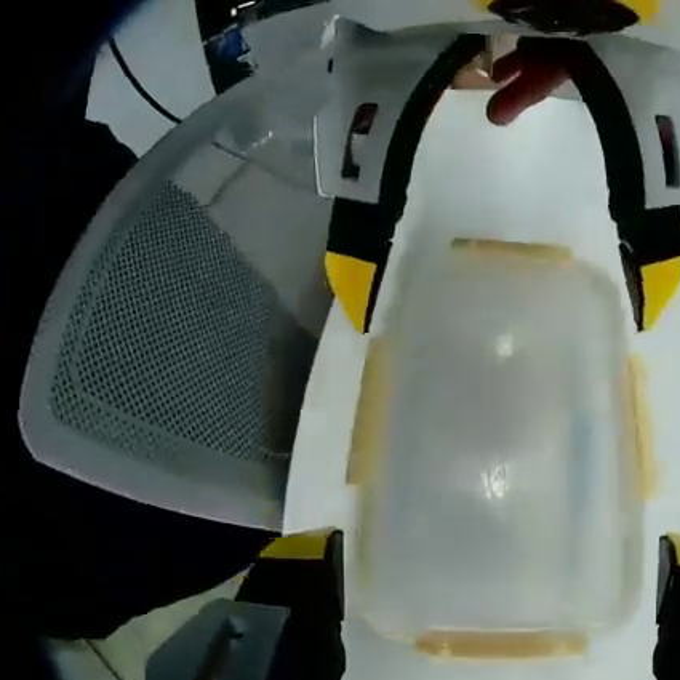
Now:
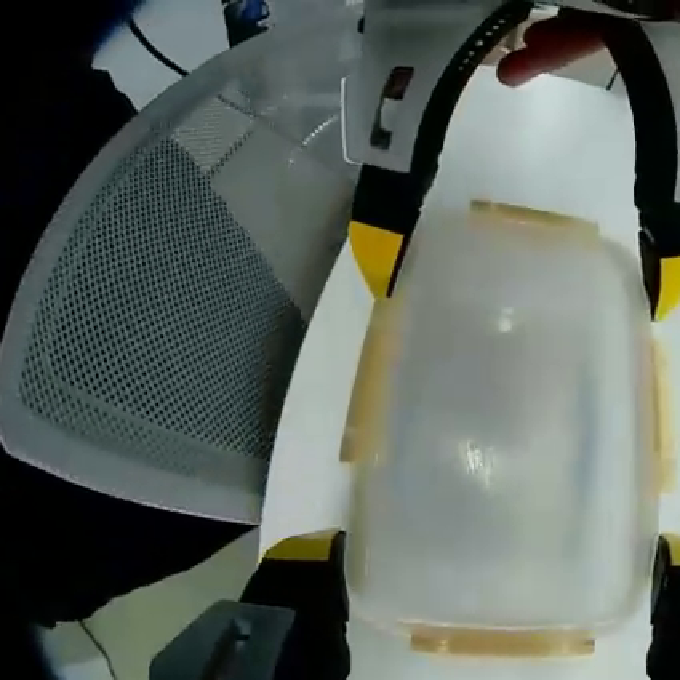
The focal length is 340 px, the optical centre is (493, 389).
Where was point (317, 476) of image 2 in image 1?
[328, 480]
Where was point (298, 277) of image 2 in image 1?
[302, 300]
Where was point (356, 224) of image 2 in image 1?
moved
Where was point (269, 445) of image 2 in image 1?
[281, 457]
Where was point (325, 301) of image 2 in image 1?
[330, 322]
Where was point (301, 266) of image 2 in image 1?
[305, 292]
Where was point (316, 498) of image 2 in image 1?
[327, 501]
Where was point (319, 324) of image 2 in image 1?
[325, 343]
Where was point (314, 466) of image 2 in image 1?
[325, 471]
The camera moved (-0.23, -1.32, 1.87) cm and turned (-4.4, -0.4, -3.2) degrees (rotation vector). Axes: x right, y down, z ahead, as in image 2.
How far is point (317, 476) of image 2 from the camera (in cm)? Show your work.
Match in image 1: (328, 480)
Lens distortion: too large to triangulate
Depth by eye ≈ 16.6 cm
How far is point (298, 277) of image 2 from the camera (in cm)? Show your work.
Match in image 1: (302, 300)
Lens distortion: too large to triangulate
Depth by eye ≈ 22.4 cm
